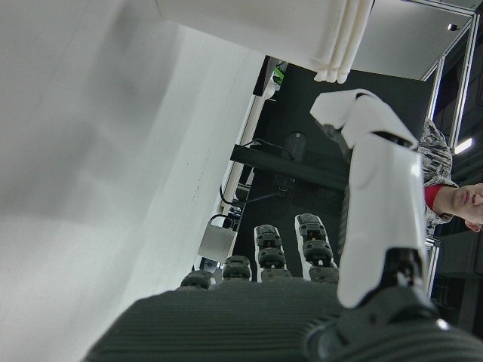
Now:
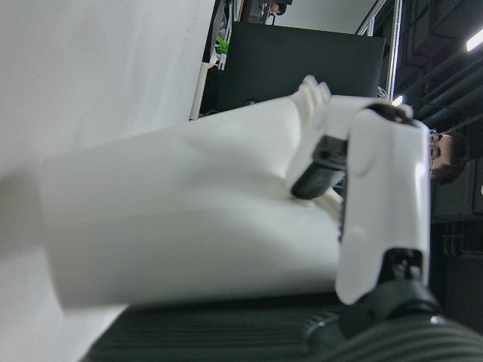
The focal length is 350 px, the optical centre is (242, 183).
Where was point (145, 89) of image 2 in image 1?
[192, 119]
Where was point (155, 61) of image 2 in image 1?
[203, 98]
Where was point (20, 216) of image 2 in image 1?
[87, 201]
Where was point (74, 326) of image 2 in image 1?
[113, 296]
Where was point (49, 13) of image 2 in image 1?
[123, 71]
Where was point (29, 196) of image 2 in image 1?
[95, 189]
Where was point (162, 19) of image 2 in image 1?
[212, 66]
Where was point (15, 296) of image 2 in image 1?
[76, 256]
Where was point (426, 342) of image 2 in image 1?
on the gripper
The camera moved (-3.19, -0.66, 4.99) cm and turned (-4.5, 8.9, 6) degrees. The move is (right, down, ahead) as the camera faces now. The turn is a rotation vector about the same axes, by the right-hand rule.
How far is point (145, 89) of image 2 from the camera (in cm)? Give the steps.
In image 1: (192, 119)
Lens distortion: small
Without the rotation = (192, 119) rotated by (4.5, -8.9, -6) degrees = (125, 96)
Disparity in x = 125 - 145 = -20 px
Pixels from centre = 125 - 242 = -117 px
Depth = (focal length * move right - pixels from centre * move ahead) / disparity = (350 * (-3.19) - (-117) * 4.99) / (-20) = (-1116.5 - (-583.83)) / (-20) = -532.67 / (-20) = 26.6 cm
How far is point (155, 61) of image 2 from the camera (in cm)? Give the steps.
In image 1: (203, 98)
Lens distortion: small
Without the rotation = (203, 98) rotated by (4.5, -8.9, -6) degrees = (134, 73)
Disparity in x = 134 - 155 = -21 px
Pixels from centre = 134 - 242 = -108 px
Depth = (focal length * move right - pixels from centre * move ahead) / disparity = (350 * (-3.19) - (-108) * 4.99) / (-21) = (-1116.5 - (-538.92)) / (-21) = -577.58 / (-21) = 27.5 cm
